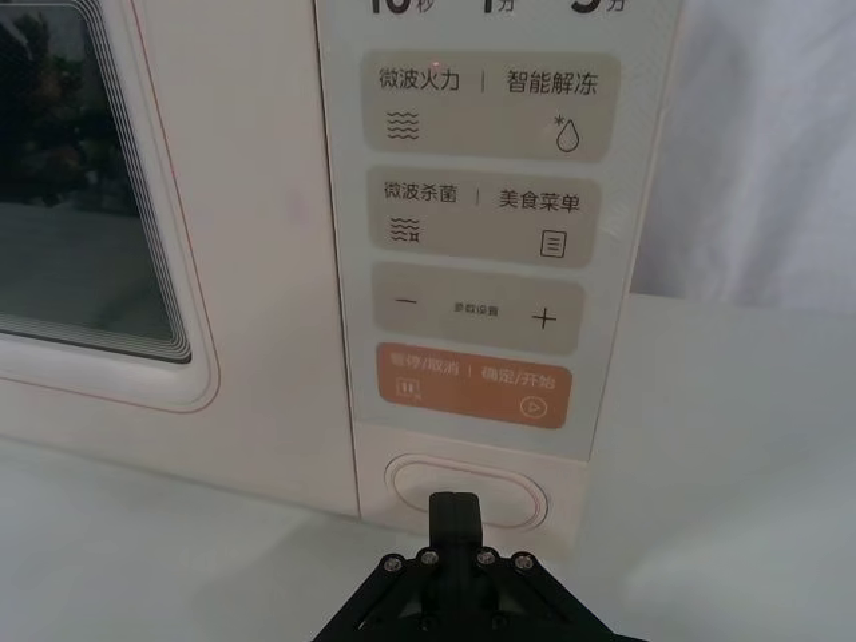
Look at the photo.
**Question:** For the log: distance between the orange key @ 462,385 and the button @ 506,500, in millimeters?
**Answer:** 49 mm.

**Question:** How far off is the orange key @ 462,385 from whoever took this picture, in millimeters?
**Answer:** 160 mm.

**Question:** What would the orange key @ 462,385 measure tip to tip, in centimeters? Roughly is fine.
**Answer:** 6 cm.

